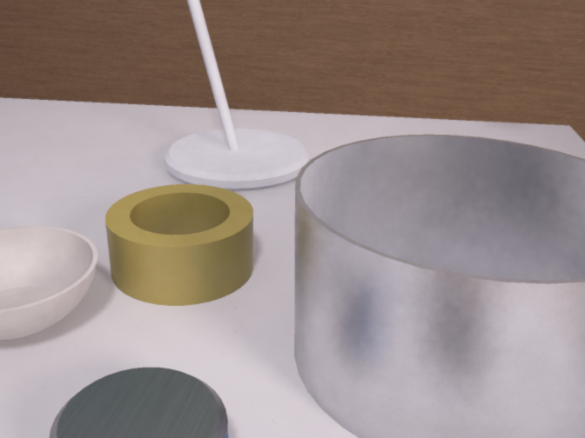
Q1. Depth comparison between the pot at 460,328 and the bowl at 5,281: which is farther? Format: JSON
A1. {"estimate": "bowl"}

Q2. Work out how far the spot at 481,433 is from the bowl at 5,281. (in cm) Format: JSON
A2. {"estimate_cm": 34.1}

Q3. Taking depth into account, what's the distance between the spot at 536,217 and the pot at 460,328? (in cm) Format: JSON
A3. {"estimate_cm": 18.9}

